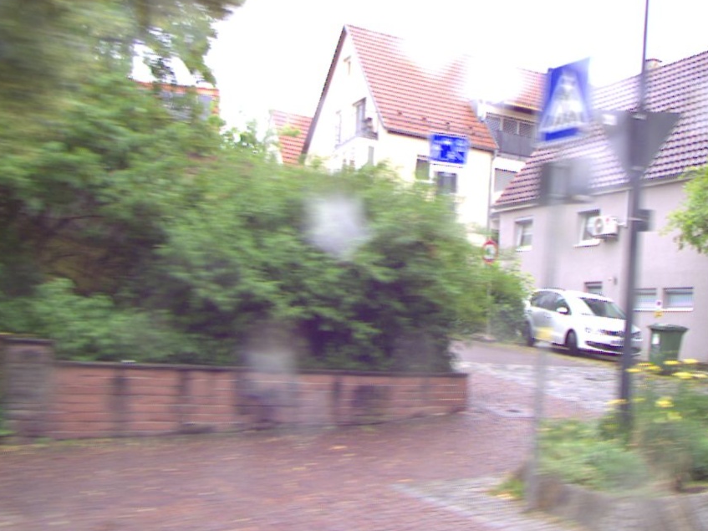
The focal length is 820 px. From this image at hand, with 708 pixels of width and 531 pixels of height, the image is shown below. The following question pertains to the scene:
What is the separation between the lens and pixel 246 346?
993 centimetres

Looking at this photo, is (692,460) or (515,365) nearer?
(692,460)

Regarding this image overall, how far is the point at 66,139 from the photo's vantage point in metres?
9.50

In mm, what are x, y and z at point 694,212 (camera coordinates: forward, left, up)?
(19101, -7865, 1152)

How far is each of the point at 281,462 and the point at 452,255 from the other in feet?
15.2

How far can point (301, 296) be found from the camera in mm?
9838

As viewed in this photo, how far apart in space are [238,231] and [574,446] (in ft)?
15.4

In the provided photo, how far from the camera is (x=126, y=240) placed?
1147 centimetres

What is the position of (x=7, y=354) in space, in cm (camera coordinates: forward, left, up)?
(821, 345, -86)

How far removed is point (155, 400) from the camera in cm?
891

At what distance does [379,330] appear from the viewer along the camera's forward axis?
10898mm

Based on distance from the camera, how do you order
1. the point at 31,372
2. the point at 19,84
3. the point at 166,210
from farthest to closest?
1. the point at 166,210
2. the point at 31,372
3. the point at 19,84

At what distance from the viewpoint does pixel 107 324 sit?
9048 millimetres

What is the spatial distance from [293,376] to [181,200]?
261cm

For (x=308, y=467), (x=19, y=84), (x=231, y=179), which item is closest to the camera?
(x=19, y=84)

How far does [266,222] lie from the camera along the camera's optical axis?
387 inches

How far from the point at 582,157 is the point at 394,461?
3507 mm

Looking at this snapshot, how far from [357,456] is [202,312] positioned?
269cm

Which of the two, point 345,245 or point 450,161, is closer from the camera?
point 345,245

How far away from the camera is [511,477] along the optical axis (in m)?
6.76

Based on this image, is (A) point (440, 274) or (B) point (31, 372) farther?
(A) point (440, 274)

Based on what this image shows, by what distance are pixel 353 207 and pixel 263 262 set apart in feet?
5.69

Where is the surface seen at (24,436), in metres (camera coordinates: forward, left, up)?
(8.19, 3.31, -1.65)
